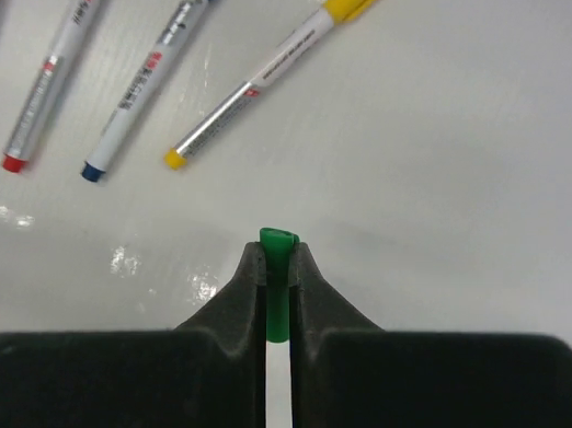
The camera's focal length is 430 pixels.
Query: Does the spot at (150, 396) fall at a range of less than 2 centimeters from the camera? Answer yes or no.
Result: no
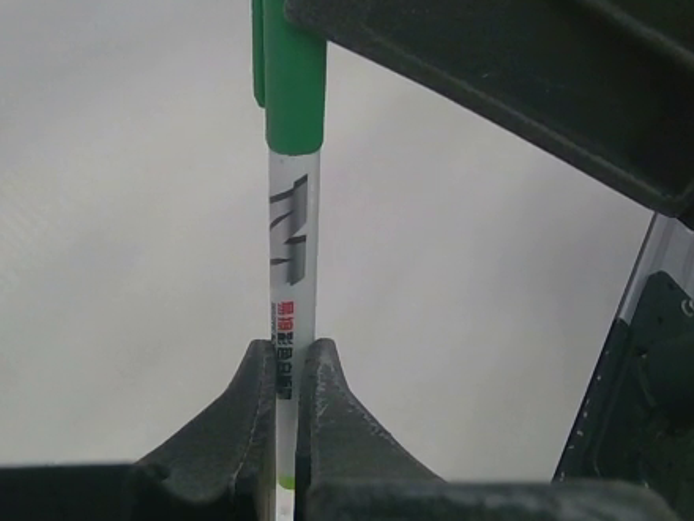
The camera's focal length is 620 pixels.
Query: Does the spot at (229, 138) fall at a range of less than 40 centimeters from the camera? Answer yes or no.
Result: yes
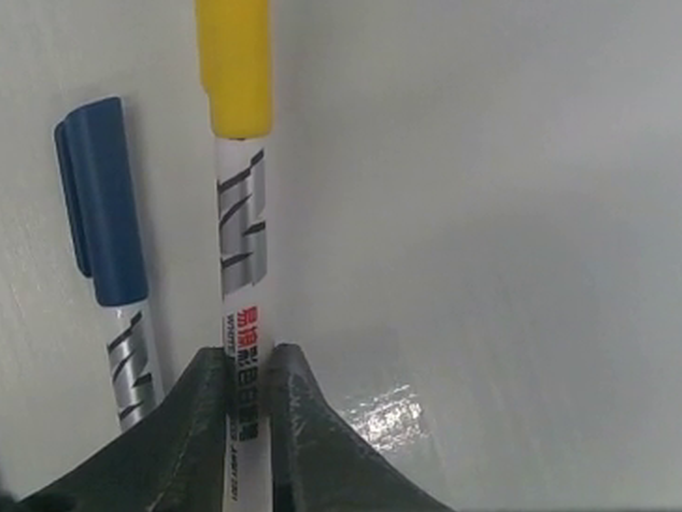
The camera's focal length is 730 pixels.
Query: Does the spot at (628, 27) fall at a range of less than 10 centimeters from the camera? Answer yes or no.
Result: no
